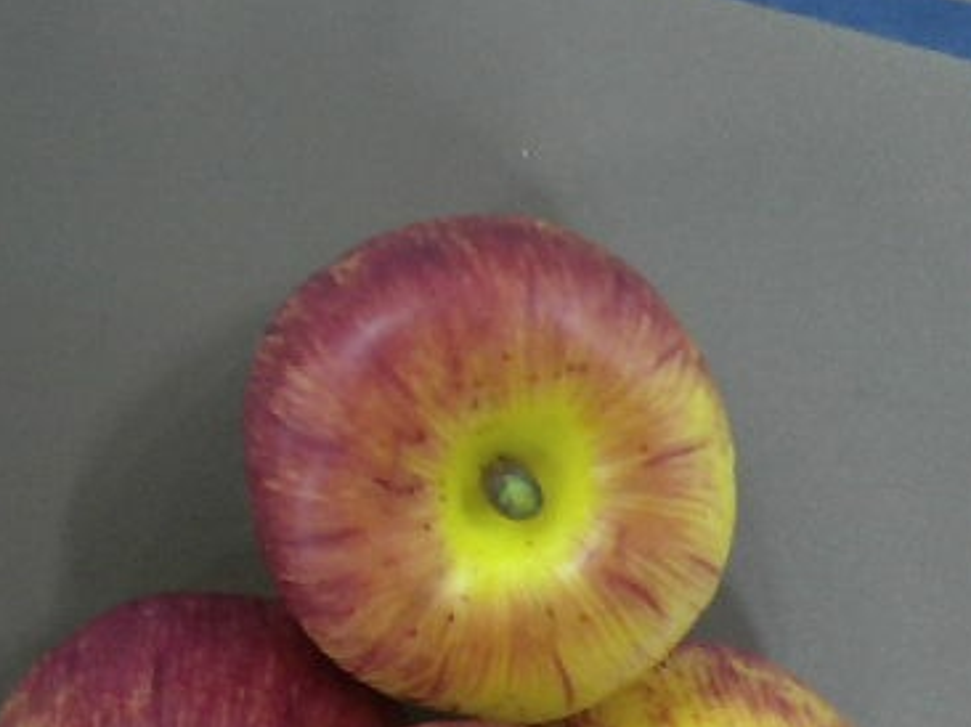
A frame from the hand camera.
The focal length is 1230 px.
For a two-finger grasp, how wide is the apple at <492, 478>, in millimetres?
approx. 60 millimetres

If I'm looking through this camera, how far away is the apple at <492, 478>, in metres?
approx. 0.15 metres

